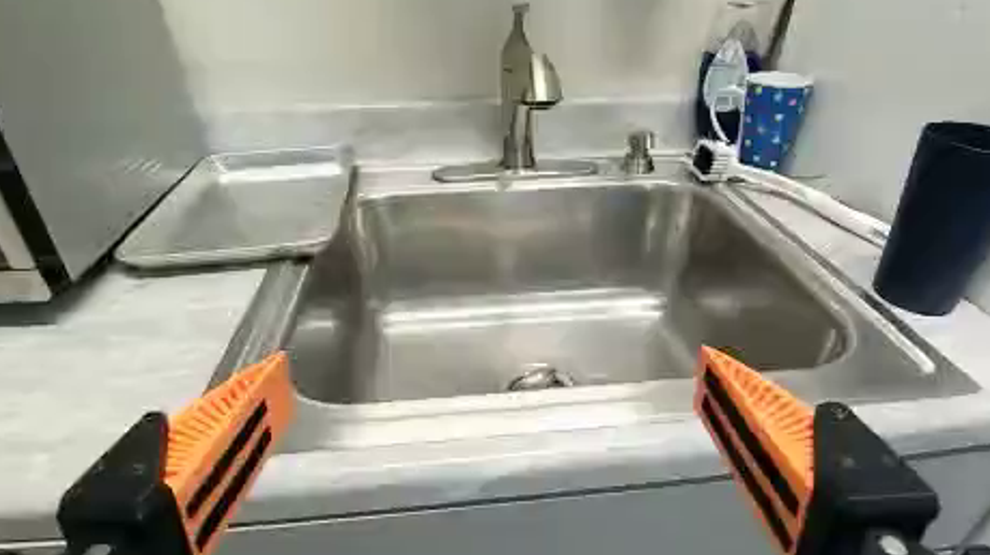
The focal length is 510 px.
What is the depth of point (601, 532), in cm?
40.9
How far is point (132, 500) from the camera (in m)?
0.108
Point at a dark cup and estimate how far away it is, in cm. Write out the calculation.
Position in the image: (956, 218)
Endpoints: (926, 315), (989, 126)
Span in pixels = sqrt((989 - 926)^2 + (315 - 126)^2) = 199 px
Real span ≈ 18.3 cm
Depth = focal length * real span / span in pixels = 510 * 18.3 / 199 = 46.9 cm
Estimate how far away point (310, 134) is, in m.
0.822
